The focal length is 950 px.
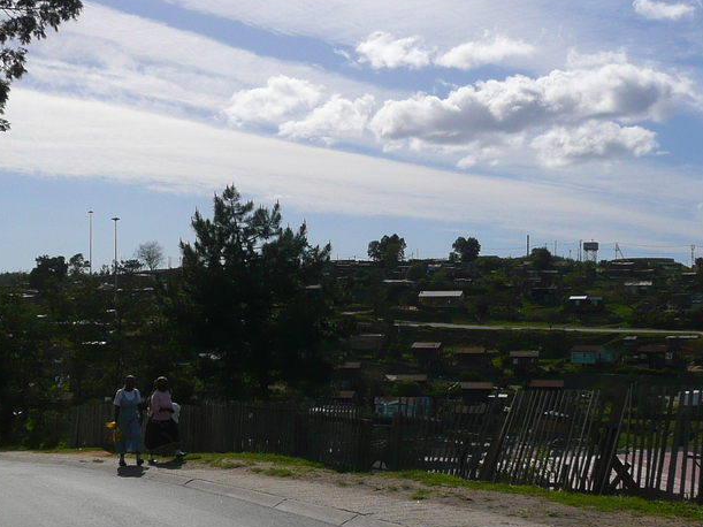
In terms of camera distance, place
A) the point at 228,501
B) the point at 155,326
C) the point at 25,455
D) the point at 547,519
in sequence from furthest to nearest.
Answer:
the point at 155,326
the point at 25,455
the point at 228,501
the point at 547,519

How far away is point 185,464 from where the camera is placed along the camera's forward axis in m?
17.2

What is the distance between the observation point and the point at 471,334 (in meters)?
73.6

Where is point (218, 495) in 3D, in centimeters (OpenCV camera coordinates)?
(-184, 319, 1289)

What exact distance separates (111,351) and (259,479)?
32446 mm

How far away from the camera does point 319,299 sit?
105 ft

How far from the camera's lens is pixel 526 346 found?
66741 millimetres

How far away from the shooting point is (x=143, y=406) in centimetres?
1961

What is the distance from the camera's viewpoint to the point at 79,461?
66.6 feet

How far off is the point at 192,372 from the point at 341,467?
16.9m

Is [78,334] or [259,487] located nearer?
[259,487]

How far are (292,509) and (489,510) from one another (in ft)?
7.82

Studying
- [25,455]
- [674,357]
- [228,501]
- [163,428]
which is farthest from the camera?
[674,357]

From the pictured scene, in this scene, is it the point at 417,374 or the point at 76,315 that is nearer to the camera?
the point at 76,315

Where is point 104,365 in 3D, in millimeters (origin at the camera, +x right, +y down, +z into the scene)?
(-12062, 4981, 45825)

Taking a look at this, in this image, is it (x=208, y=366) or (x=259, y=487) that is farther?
(x=208, y=366)

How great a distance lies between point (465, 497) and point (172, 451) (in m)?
10.3

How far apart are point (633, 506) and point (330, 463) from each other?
780 cm

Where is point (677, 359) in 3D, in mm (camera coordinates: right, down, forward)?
(19035, 5658, 55681)

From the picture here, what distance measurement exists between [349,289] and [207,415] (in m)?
13.6

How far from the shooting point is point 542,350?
65.2 meters

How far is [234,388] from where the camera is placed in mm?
31685

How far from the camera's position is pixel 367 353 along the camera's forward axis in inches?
2766
